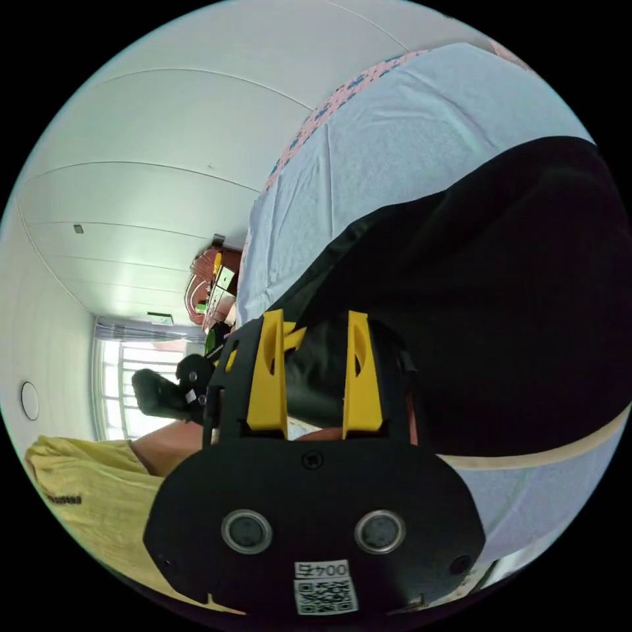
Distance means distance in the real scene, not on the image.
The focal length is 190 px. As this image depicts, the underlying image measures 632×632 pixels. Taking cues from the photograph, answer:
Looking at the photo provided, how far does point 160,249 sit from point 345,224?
1.366 m

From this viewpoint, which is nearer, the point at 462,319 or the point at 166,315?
the point at 462,319

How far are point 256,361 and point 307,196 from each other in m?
0.405

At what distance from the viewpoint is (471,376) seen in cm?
10.4

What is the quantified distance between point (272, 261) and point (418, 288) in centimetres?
39.1

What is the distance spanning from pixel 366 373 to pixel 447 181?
215mm

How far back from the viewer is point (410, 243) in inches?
5.86

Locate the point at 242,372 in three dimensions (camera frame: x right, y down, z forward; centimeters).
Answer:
(-3.2, 2.4, 7.6)

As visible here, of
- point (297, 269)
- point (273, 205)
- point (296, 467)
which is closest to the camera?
point (296, 467)

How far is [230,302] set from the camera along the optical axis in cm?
154.3

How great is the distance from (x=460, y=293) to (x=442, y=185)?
12.8cm

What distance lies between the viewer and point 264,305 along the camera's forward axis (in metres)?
0.469

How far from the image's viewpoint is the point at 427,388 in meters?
0.131

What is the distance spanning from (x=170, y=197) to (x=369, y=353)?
1.151m

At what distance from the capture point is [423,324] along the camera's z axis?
14.1 cm

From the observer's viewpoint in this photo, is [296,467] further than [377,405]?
No

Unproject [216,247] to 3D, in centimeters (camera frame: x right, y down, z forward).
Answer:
(-67.1, -49.2, 110.3)

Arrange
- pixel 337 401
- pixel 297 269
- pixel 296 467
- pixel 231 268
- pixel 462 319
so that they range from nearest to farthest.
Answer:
1. pixel 296 467
2. pixel 462 319
3. pixel 337 401
4. pixel 297 269
5. pixel 231 268

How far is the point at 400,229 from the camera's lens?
0.515 feet

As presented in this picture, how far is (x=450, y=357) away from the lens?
119mm

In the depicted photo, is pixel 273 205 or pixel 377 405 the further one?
pixel 273 205

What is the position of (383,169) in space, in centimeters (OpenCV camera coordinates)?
(9.9, -21.4, 20.0)

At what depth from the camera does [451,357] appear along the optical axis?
0.118 meters
